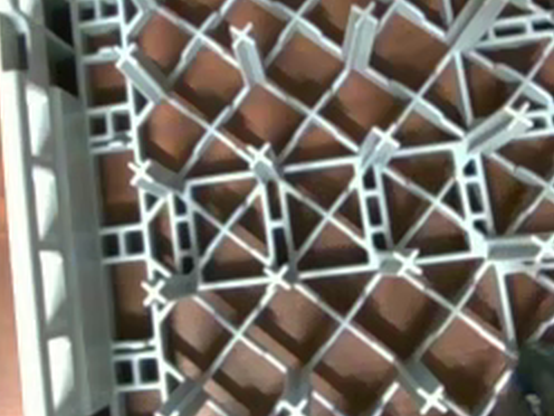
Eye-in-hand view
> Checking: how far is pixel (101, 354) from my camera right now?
Estimated at 374 millimetres.
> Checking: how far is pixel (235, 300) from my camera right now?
Estimated at 386 millimetres.
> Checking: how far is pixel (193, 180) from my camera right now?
Estimated at 387 millimetres.
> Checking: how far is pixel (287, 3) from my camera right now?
Estimated at 397 millimetres.
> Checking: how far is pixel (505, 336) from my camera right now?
Estimated at 377 millimetres.
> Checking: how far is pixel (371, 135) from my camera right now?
Estimated at 378 millimetres.
